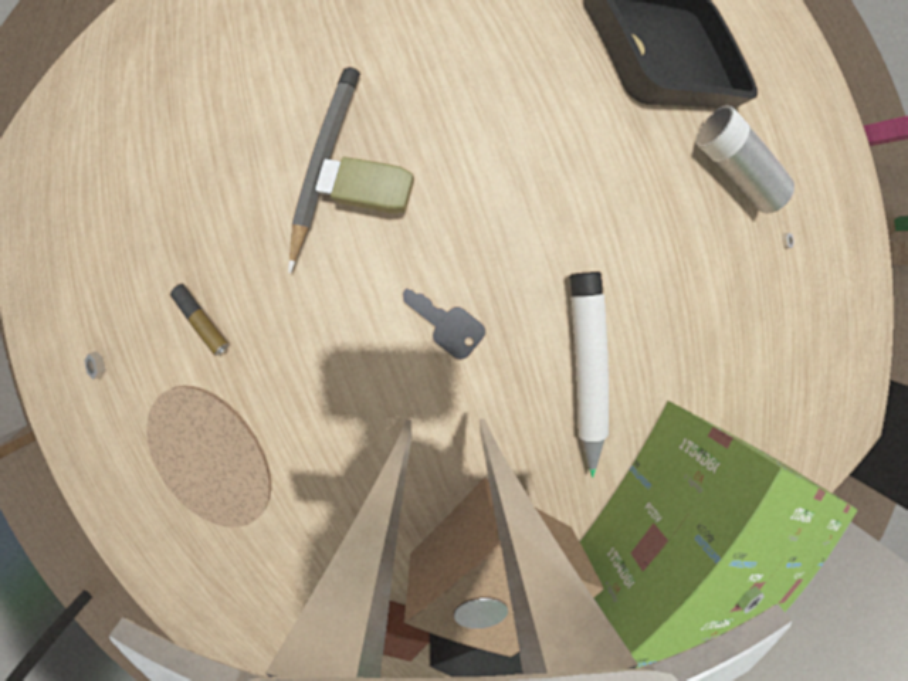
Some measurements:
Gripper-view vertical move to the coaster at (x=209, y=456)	down
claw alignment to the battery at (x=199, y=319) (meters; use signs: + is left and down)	0.125, -0.039
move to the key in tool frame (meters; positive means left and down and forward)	-0.001, -0.033, 0.033
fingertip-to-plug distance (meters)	0.104
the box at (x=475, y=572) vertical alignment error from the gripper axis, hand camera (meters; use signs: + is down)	0.061
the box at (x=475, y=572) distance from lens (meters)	0.126
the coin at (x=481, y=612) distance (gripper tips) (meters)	0.093
